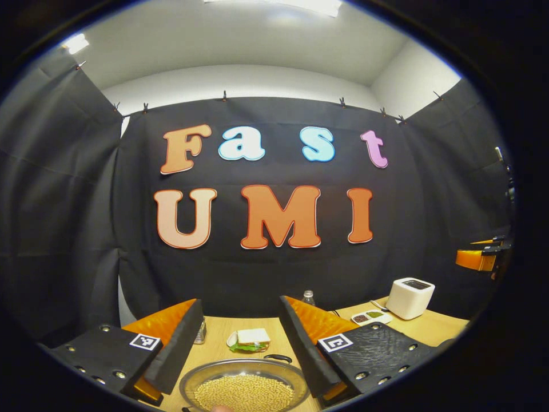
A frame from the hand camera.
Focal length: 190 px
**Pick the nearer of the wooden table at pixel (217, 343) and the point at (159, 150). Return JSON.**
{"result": "wooden table at pixel (217, 343)"}

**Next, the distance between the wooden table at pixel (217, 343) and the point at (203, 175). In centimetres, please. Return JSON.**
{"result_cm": 80.2}

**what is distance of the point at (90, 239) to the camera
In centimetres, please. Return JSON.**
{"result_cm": 50.5}

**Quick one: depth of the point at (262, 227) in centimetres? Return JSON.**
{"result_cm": 77.8}

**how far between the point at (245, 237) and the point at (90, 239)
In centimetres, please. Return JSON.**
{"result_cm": 76.5}

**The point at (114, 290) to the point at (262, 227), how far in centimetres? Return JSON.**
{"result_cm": 83.1}

